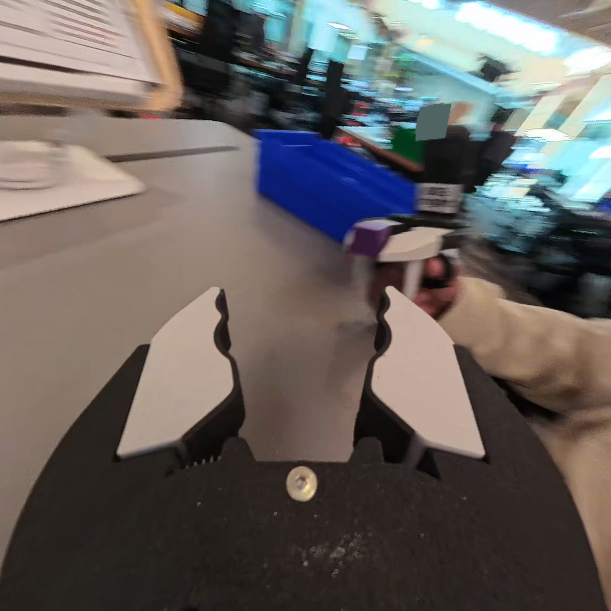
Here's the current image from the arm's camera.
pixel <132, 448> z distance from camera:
2.3 in
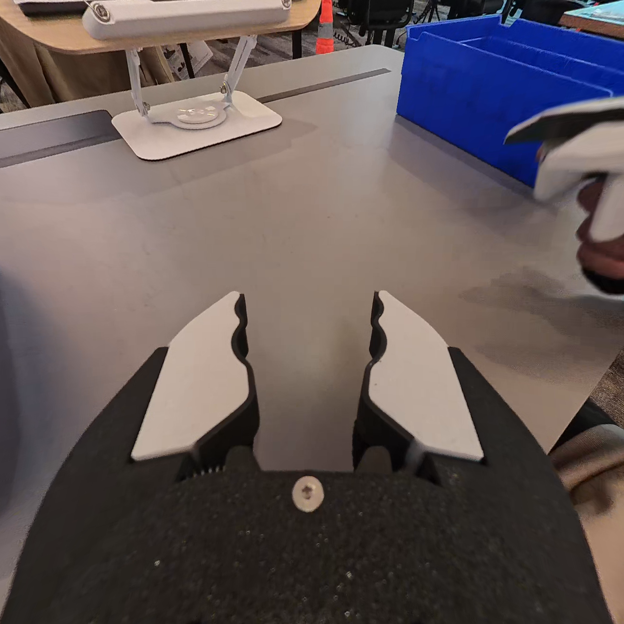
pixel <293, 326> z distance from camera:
8.4 in
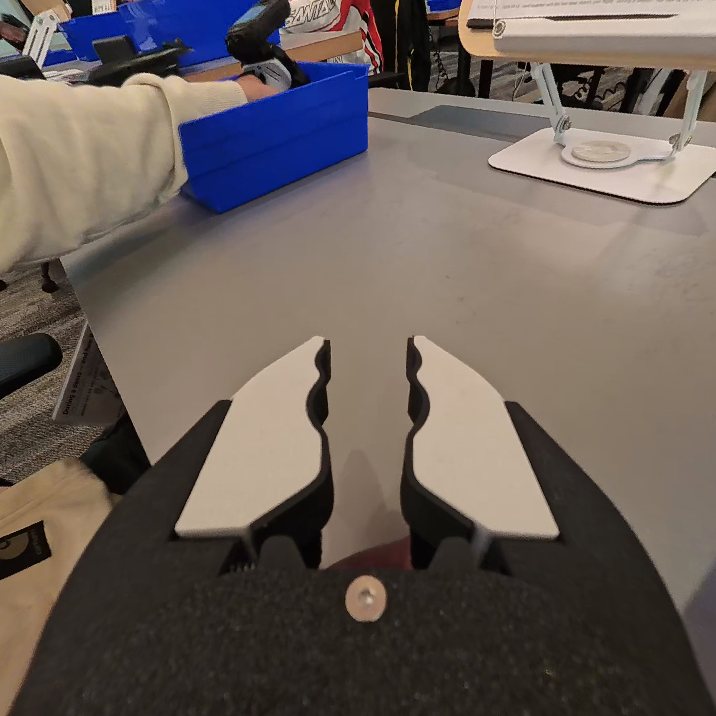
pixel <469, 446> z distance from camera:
3.1 in
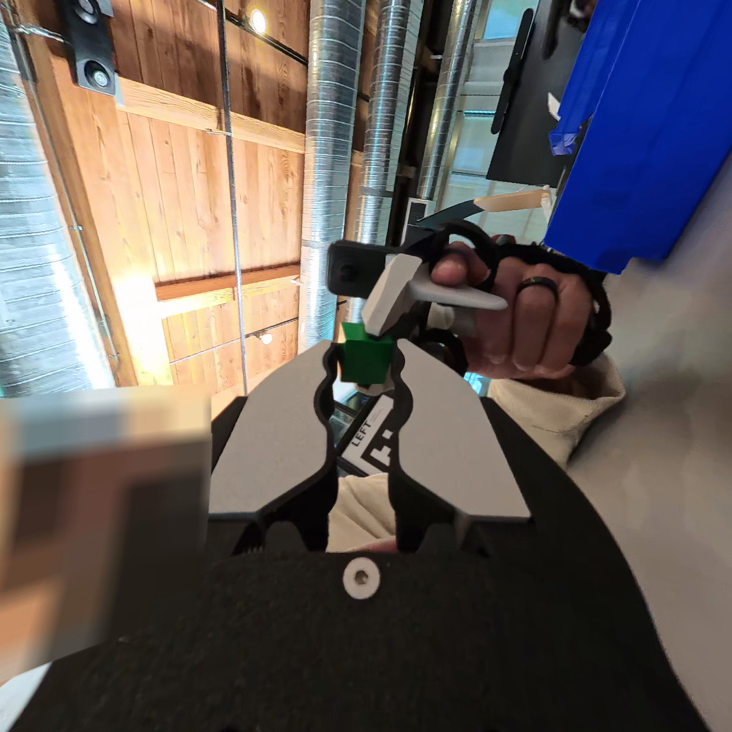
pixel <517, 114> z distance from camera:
123.0 in
